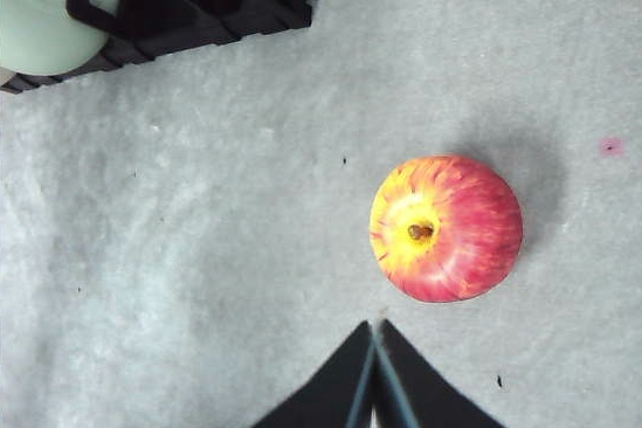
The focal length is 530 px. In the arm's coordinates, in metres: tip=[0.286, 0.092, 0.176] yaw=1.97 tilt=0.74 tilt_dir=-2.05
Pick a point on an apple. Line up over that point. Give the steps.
Apple: pixel (444, 228)
Going straight down, the gripper lands at: (535, 331)
Gap right in the image ≈ -0.022 m
Gap up in the image ≈ 0.045 m
Image right, in the arm's axes = (cos(yaw), sin(yaw)) = (cos(1.97), sin(1.97)) = (-0.389, 0.921)
Image up, in the arm's axes = (-sin(yaw), cos(yaw)) = (-0.921, -0.389)
Move = gap right × image right + gap up × image up = -0.022 × (-0.389, 0.921) + 0.045 × (-0.921, -0.389) = (-0.033, -0.038) m
New position = tip + move = (0.286, 0.092) + (-0.033, -0.038) = (0.253, 0.054) m
Distance to move = √((-0.033)² + (-0.038)²) = 0.050 m
Lined up already (within 0.02 m)? 0.050 ≥ 0.02, so no
